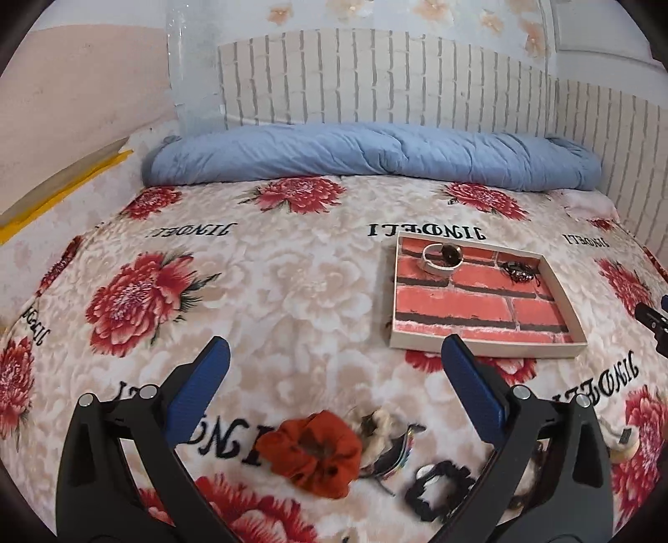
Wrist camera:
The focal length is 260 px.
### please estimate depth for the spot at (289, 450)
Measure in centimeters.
17.4

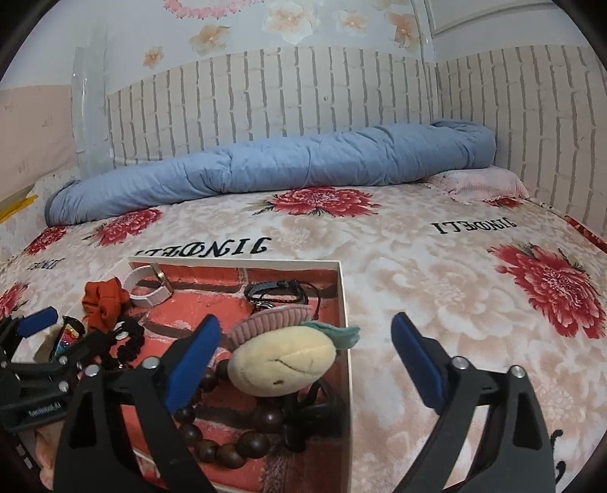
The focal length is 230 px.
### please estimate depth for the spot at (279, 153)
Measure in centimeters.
69.1

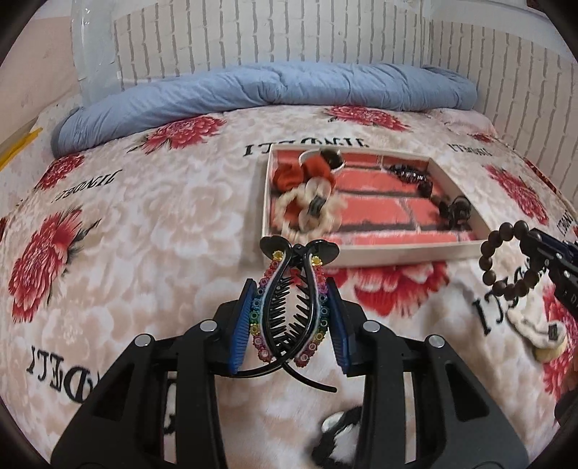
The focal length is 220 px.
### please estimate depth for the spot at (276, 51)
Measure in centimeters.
86.3

